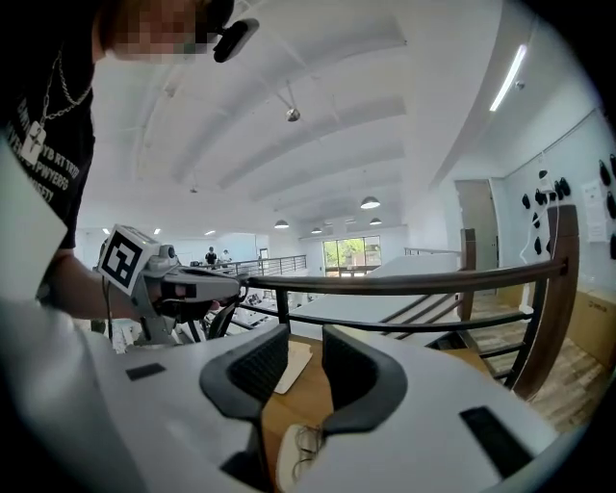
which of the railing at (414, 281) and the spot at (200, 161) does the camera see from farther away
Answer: That's the spot at (200, 161).
